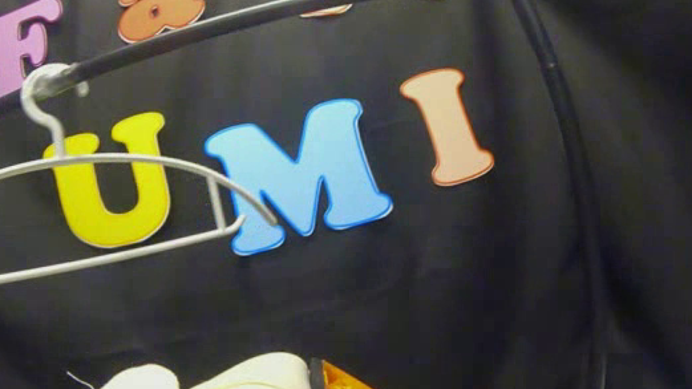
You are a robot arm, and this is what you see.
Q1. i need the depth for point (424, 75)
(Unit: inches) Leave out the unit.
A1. 38.9

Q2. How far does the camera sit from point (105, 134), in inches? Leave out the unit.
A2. 33.6

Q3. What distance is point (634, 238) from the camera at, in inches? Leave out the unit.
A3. 31.6

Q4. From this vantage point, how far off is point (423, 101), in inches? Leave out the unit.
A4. 38.6

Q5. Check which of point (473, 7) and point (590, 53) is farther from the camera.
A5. point (473, 7)

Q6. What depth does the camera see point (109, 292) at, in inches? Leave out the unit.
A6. 32.5

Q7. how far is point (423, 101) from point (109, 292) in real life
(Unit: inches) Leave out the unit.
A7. 34.9

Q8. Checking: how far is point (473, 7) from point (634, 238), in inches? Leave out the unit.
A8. 31.3

